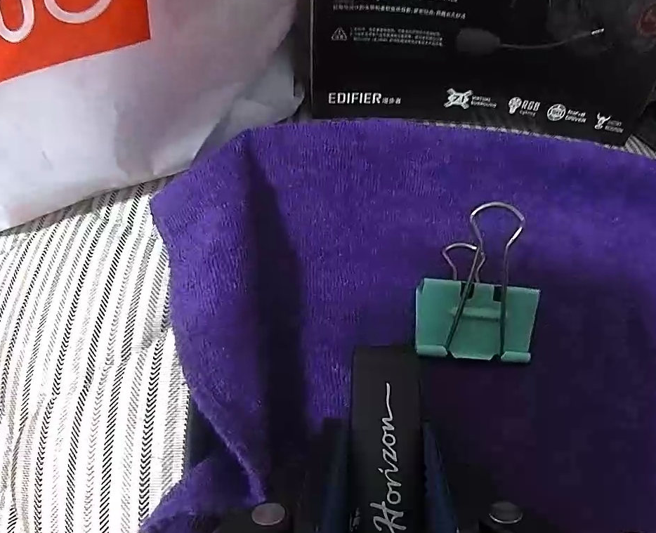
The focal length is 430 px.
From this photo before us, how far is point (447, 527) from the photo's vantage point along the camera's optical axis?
7.0 cm

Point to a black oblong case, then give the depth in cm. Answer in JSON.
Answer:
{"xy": [388, 459], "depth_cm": 10.6}

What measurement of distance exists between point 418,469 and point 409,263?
0.266 feet

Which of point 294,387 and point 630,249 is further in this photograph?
point 630,249

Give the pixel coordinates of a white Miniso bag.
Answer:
(61, 10)

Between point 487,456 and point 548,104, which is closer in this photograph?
point 487,456

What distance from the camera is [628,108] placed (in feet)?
0.692

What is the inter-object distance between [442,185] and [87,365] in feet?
0.531

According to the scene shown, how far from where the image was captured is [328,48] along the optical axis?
0.652 feet

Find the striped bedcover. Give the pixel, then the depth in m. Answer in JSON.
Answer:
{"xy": [40, 361], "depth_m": 0.151}

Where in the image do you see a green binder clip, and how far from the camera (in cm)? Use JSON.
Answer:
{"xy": [479, 319], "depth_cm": 13.6}

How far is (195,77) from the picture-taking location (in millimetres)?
163

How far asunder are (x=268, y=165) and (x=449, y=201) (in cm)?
7.5

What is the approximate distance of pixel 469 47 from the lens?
19.4cm

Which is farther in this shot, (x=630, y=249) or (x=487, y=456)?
(x=630, y=249)

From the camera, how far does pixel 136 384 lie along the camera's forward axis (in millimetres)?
145

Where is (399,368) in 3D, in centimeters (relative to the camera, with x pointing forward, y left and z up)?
(12.4, -2.1, -3.0)

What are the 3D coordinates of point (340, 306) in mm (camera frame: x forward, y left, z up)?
(152, -5, -14)

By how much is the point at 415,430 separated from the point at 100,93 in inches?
6.30

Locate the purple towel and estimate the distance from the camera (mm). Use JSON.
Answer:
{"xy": [602, 227], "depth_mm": 177}

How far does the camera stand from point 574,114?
0.220 m

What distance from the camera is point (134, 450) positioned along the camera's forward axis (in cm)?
13.0
